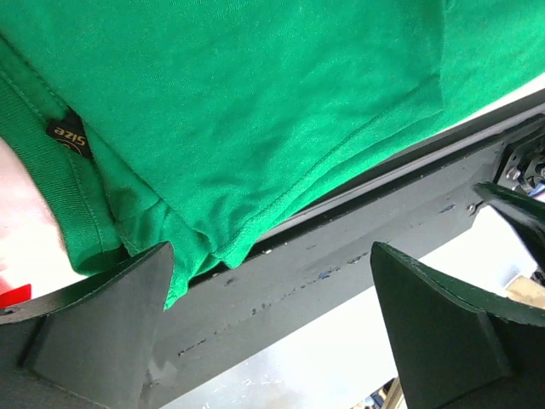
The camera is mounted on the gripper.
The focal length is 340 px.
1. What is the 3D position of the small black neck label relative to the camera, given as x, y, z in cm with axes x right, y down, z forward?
-8.2, -3.1, 13.5
